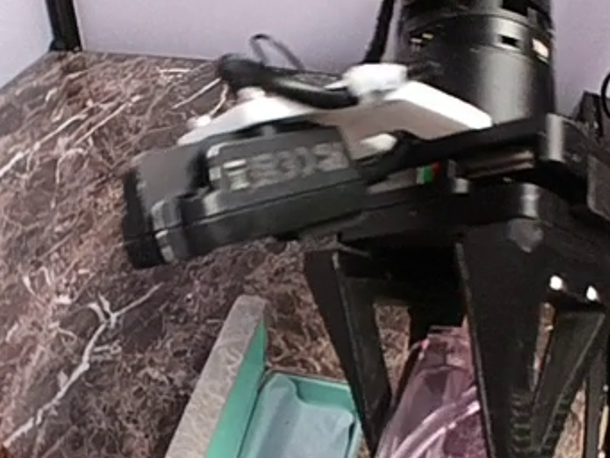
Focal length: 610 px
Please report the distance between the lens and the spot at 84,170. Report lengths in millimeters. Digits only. 568
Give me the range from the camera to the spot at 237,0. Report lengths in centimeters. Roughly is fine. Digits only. 76
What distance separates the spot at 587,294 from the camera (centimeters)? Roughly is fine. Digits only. 16
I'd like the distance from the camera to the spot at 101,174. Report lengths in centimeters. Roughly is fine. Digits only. 56
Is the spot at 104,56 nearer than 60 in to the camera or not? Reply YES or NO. YES
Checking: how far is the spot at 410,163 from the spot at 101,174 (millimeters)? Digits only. 449
